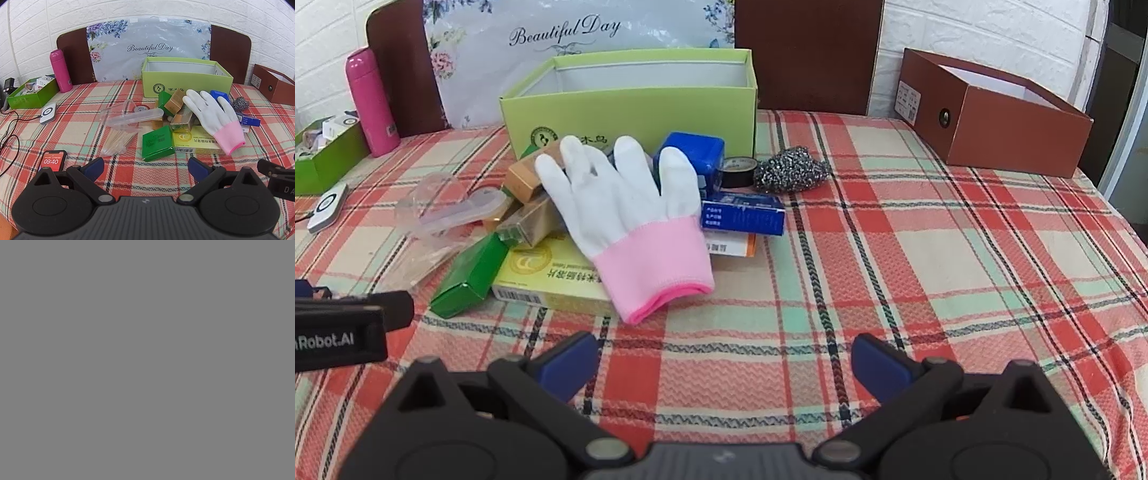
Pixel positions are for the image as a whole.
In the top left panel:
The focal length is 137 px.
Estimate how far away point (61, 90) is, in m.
0.52
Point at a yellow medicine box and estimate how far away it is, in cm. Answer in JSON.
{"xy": [200, 143], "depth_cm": 25.6}
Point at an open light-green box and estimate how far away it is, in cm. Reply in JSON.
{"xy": [186, 81], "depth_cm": 36.5}
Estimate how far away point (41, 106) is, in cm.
42.8
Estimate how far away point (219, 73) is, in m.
0.42
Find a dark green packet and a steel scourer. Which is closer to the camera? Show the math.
Dark green packet: at (158, 143), depth ≈ 25.0 cm
Steel scourer: at (240, 104), depth ≈ 34.0 cm
Depths: 25.0 < 34.0
Closer: dark green packet
